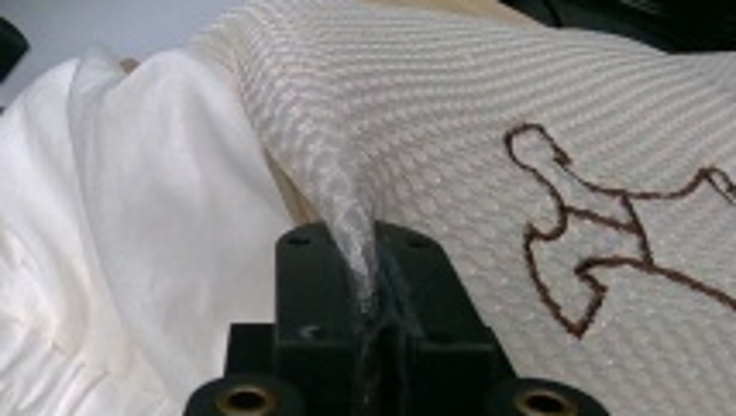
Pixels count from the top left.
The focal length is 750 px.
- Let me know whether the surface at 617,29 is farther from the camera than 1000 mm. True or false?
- True.
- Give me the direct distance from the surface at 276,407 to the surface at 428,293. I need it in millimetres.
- 25 mm.
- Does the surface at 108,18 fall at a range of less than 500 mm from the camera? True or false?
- True.
